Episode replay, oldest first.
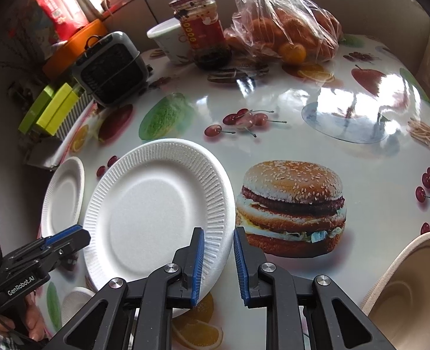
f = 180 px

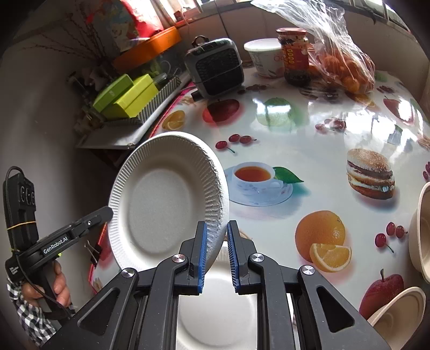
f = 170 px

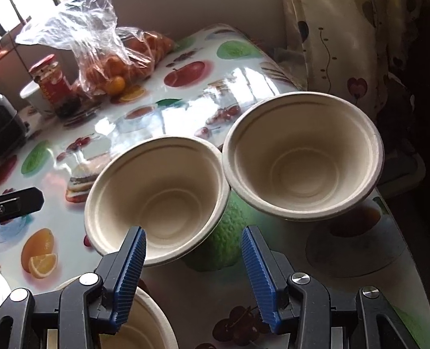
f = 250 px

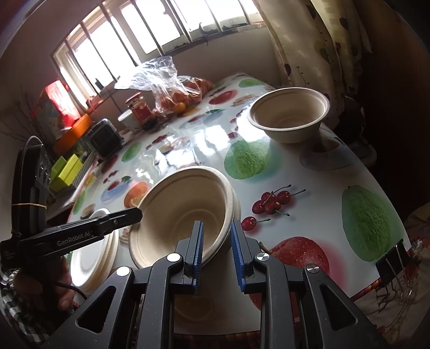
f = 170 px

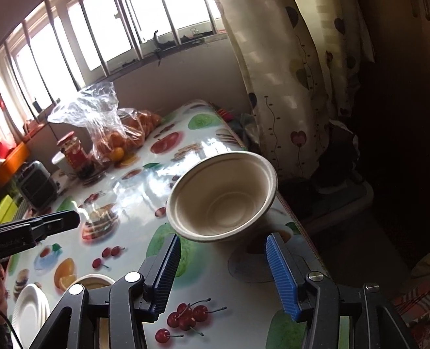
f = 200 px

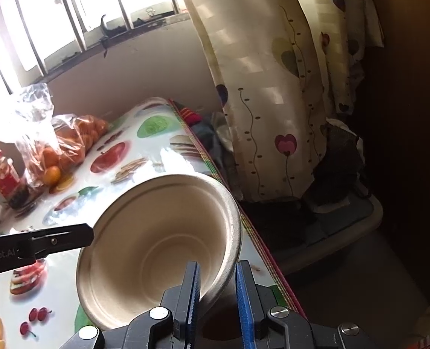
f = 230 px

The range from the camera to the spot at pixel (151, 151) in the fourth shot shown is 16.0 inches.
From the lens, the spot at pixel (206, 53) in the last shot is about 15.3 inches away.
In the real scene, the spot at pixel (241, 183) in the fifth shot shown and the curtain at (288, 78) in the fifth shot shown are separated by 11.7 inches, point to point.
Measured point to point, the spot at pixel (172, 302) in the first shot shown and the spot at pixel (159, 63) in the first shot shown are 17.0 inches apart.
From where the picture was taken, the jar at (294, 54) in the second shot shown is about 9.0 inches away.
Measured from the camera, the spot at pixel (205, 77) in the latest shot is 25.0 inches away.
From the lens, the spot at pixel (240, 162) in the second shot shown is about 9.6 inches away.
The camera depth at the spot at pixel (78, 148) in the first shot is 11.5 inches.
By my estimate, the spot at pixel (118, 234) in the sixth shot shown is 6.9 inches from the camera.
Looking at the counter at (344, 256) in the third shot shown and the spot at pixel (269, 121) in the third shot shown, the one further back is the spot at pixel (269, 121) in the third shot shown.
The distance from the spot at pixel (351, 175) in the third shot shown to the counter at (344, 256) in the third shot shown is 2.6 inches.
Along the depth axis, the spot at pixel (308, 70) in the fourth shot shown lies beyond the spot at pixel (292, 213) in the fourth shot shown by 8.3 inches.
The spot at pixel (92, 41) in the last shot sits 20.7 inches from the camera.
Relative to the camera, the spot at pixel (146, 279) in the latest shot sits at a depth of 6.5 inches.
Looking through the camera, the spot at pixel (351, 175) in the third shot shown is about 7.2 inches away.
